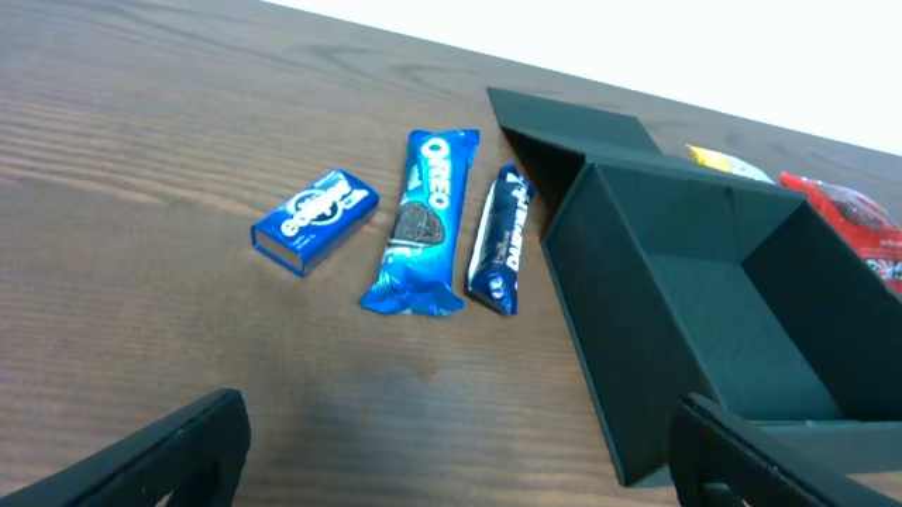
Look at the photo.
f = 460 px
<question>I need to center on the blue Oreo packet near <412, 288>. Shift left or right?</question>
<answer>Left</answer>
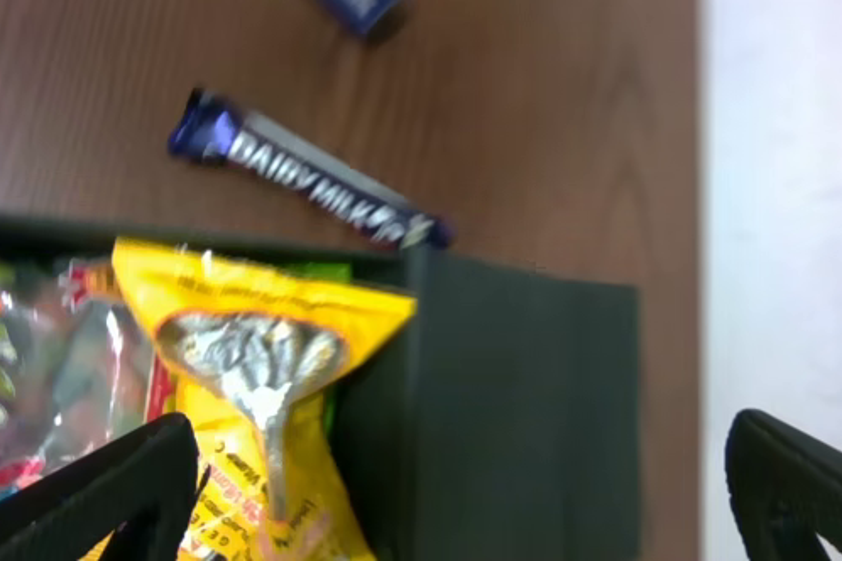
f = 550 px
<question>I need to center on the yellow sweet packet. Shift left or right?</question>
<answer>Left</answer>
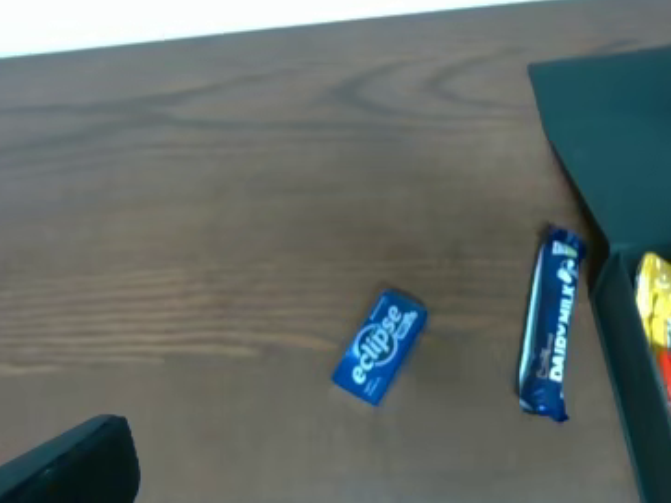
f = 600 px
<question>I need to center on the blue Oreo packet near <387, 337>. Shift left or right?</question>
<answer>Left</answer>
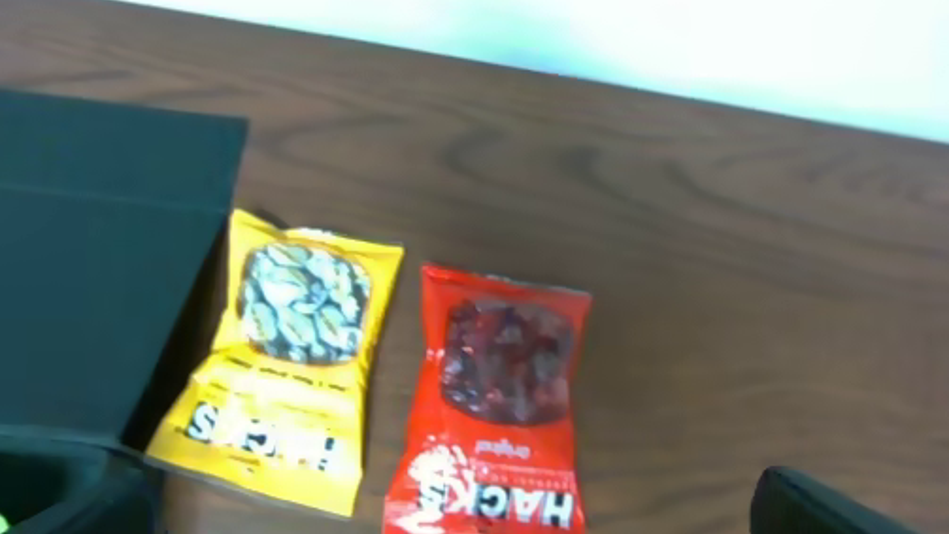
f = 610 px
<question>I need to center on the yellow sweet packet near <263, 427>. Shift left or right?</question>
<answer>Left</answer>
